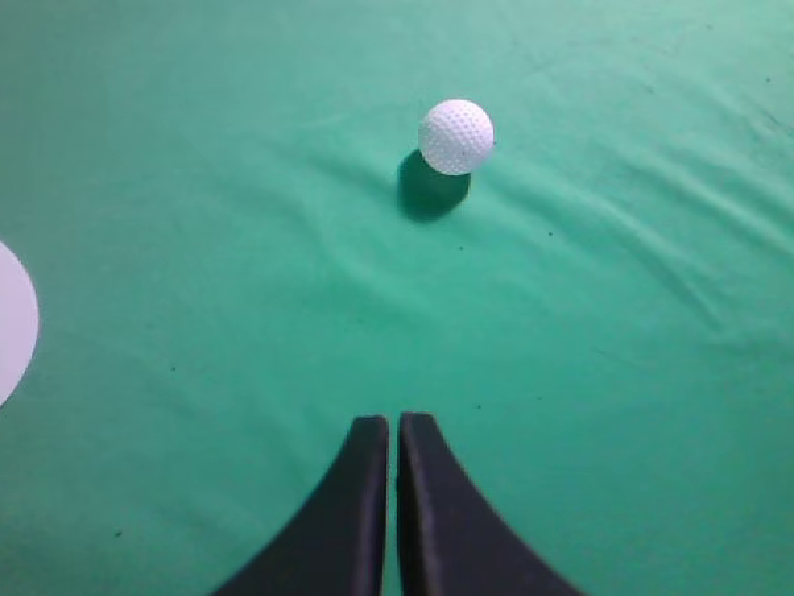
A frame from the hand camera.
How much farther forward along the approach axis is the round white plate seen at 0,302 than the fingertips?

0.178 meters

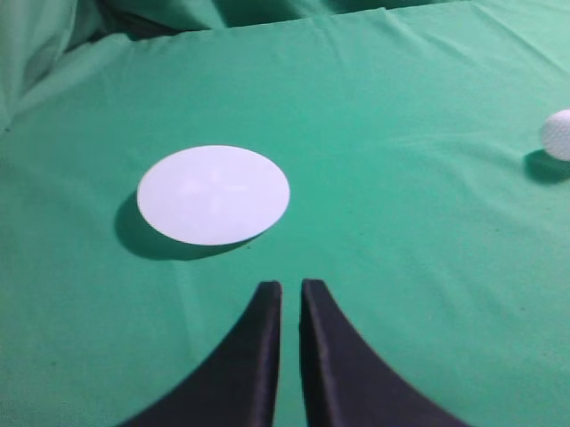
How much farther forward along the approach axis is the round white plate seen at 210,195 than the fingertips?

0.224 meters

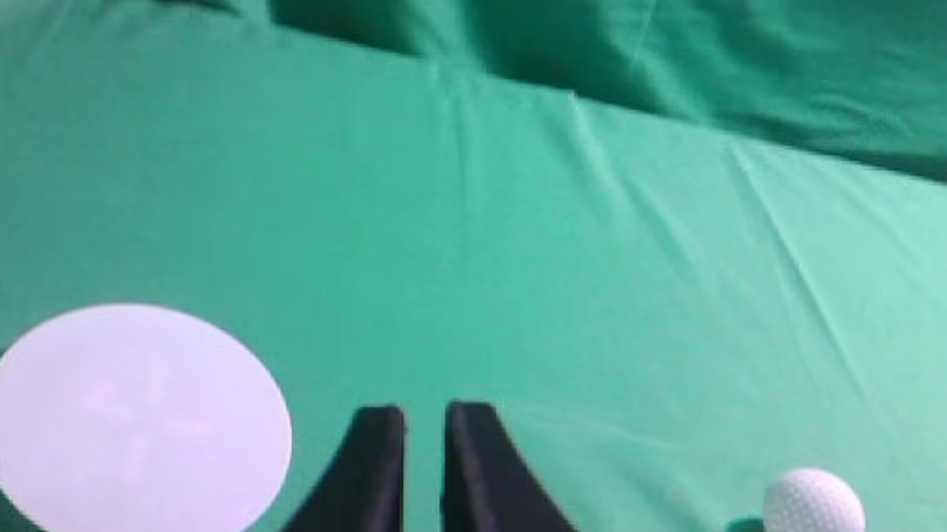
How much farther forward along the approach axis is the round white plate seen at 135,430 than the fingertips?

0.209 meters

